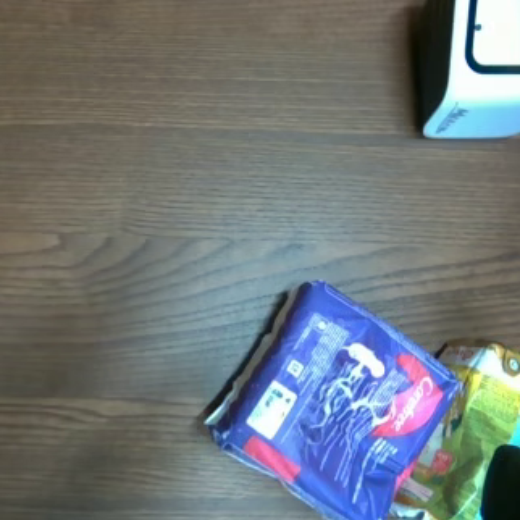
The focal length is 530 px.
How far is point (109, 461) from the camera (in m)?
0.385
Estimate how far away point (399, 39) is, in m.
0.440
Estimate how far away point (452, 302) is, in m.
0.416
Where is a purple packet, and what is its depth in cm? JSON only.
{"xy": [328, 415], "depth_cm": 34.0}
